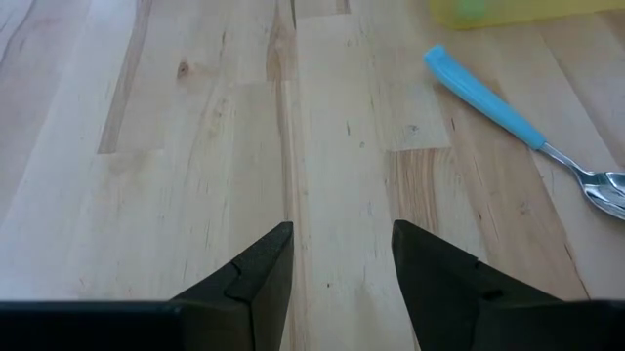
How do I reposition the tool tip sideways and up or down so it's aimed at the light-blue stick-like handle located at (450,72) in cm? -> right 7.4 centimetres, then up 5.1 centimetres
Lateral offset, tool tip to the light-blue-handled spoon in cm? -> right 13.8 centimetres
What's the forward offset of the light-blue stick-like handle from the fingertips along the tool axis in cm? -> ~11.1 centimetres
